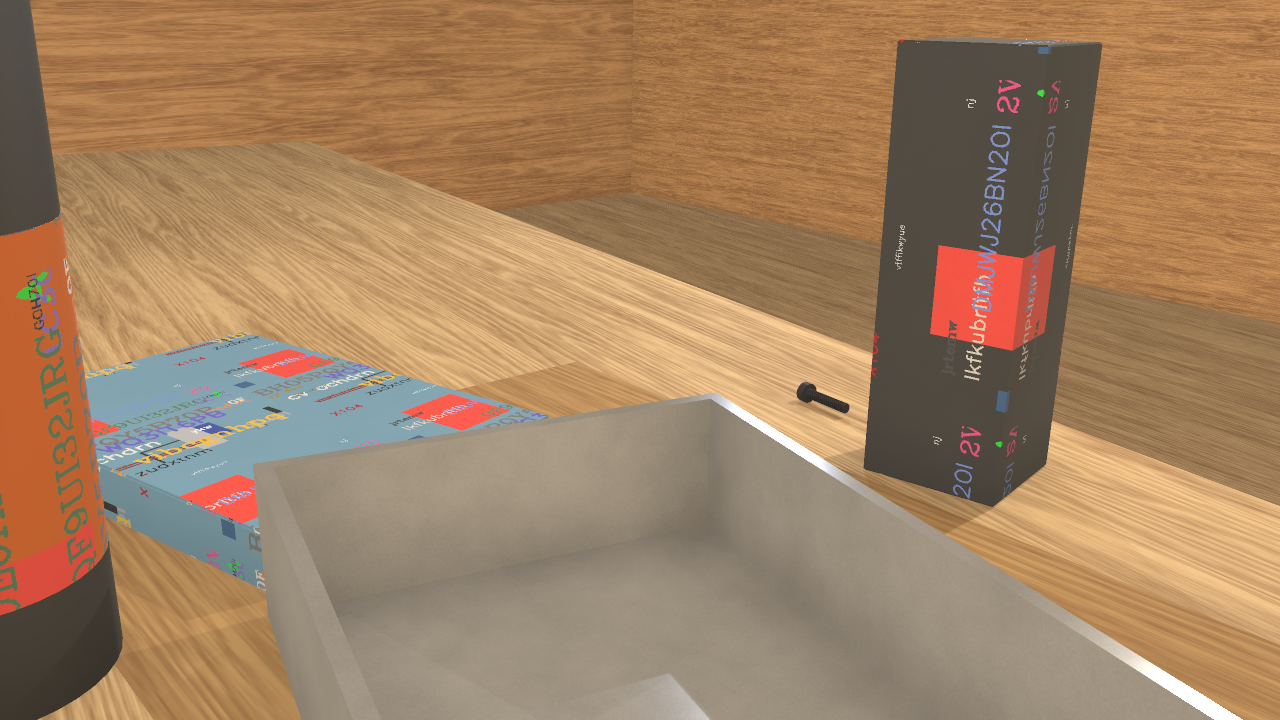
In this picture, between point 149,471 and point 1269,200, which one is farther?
point 1269,200

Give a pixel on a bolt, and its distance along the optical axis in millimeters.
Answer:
(813, 395), 646 millimeters

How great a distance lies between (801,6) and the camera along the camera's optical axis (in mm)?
4081

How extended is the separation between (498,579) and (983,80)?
290 mm

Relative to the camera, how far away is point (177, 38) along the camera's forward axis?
355.9 centimetres

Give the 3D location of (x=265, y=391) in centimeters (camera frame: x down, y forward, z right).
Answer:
(1.6, 58.5, -19.5)

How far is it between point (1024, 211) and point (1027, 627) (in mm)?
219

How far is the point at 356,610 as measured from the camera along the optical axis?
1.381 feet

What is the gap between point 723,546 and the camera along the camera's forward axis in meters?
0.47

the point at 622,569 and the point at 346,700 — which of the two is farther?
the point at 622,569

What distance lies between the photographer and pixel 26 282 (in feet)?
1.09

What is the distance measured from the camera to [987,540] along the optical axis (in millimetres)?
489

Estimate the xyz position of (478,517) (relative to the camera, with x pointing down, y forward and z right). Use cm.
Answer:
(6.2, 44.3, -6.4)

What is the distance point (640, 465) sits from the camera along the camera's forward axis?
0.47 meters

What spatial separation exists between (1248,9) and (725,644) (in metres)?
3.19

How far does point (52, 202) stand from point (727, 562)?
0.28 meters

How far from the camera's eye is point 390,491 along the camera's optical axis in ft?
1.39

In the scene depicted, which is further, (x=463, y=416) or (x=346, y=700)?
(x=463, y=416)
